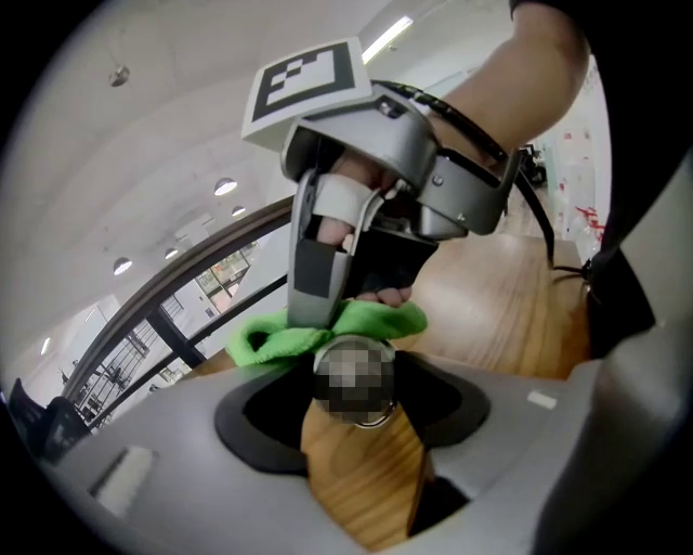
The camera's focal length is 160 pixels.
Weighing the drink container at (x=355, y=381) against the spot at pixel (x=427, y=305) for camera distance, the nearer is the drink container at (x=355, y=381).
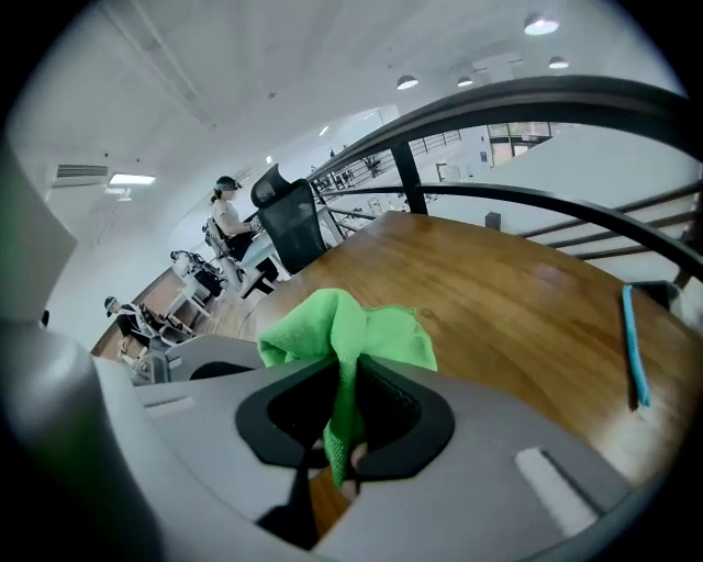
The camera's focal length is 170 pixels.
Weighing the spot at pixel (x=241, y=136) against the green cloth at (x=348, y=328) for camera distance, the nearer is the green cloth at (x=348, y=328).
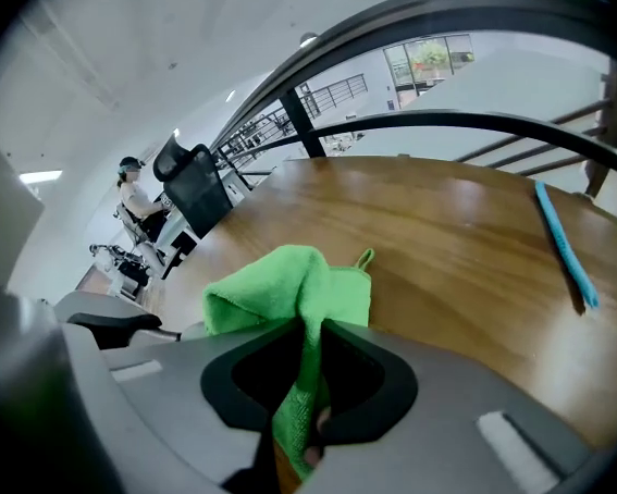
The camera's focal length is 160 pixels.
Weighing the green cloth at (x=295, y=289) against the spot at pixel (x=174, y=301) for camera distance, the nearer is the green cloth at (x=295, y=289).
